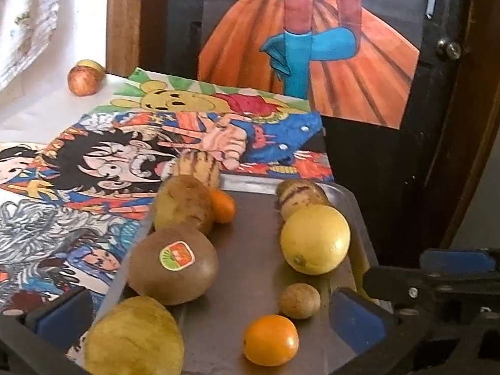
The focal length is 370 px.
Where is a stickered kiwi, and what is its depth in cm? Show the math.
Position in the image: (173, 265)
Edge pixels: (127, 279), (216, 253)
Size in pixels = √((216 - 127)² + (279 - 253)²) = 93 px
Actual size ≈ 6.1 cm
Depth = focal length · actual size / size in pixels = 370 · 6.1 / 93 = 24.3 cm
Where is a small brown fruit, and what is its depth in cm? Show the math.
Position in the image: (299, 300)
Edge pixels: (299, 282), (299, 320)
Size in pixels = 320 - 282 = 38 px
Actual size ≈ 2.6 cm
Depth = focal length · actual size / size in pixels = 370 · 2.6 / 38 = 25.3 cm
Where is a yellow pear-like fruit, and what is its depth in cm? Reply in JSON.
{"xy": [134, 341], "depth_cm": 16.8}
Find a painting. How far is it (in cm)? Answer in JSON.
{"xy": [308, 2], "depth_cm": 81.4}
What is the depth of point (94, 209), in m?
0.34
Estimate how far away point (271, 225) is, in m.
0.35
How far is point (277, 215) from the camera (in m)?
0.36
